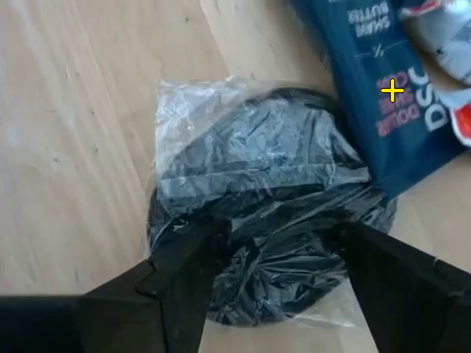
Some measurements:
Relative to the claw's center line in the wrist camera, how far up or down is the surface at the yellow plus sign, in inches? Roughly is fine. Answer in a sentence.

The surface at the yellow plus sign is 2 inches up.

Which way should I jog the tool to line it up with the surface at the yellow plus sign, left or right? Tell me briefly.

Should be right.

